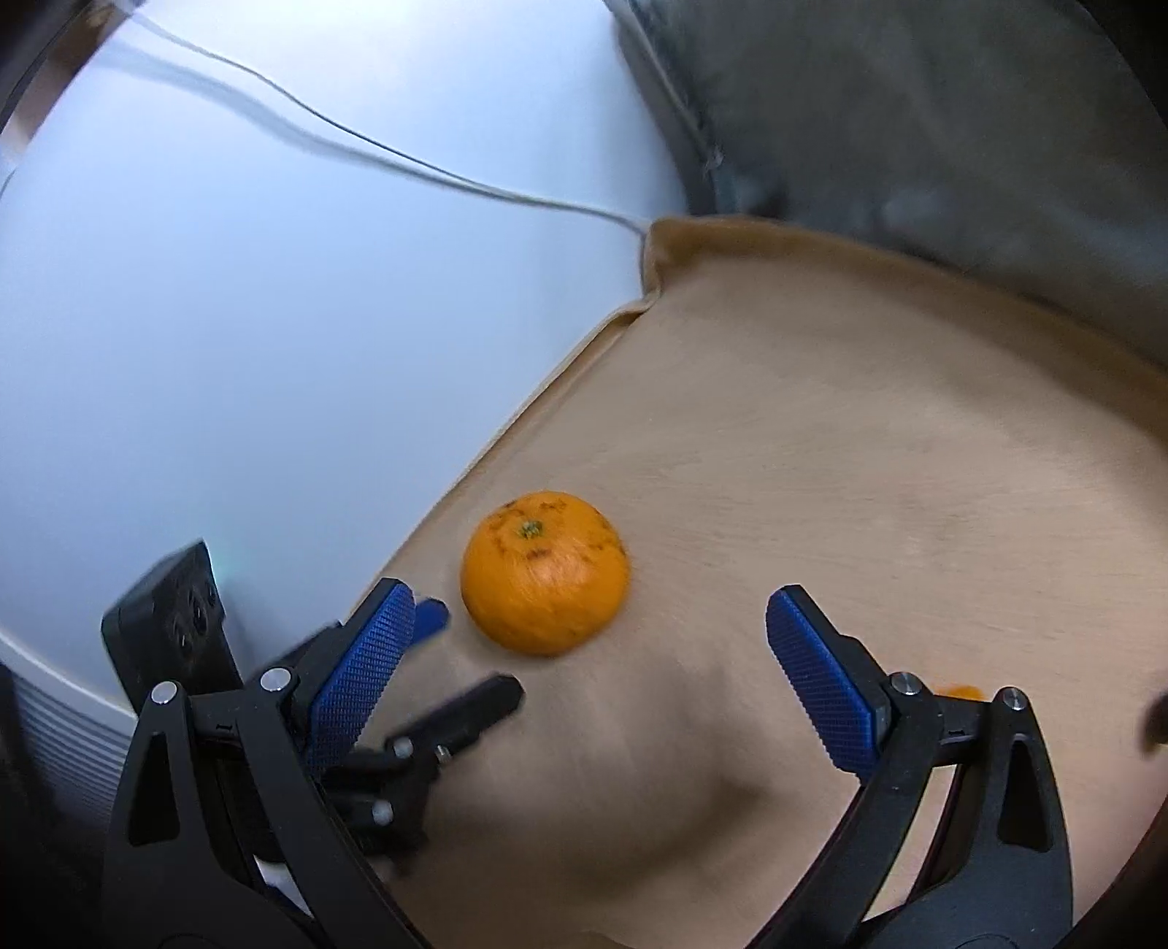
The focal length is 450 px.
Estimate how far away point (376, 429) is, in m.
0.227
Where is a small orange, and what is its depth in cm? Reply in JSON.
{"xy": [545, 565], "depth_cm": 16.4}
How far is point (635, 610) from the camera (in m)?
0.183
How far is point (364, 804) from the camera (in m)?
0.095
